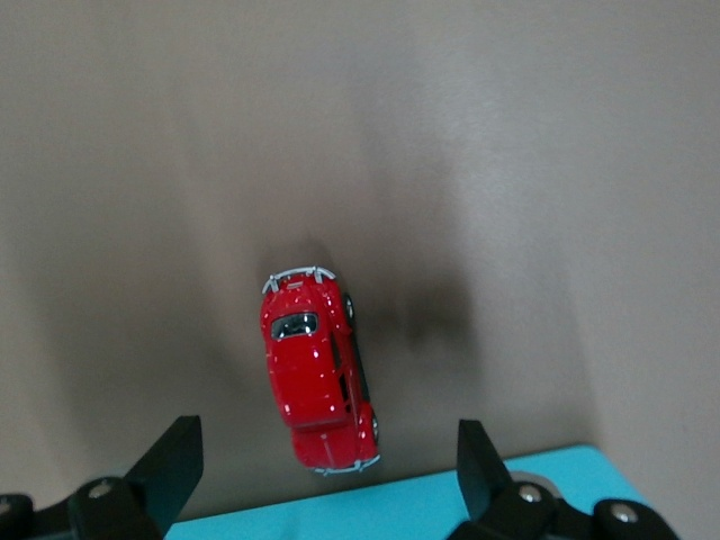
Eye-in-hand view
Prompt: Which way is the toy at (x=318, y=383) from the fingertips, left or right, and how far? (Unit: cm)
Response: Left 0.9 centimeters

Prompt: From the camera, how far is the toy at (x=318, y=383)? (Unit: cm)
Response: Around 19.9 centimeters

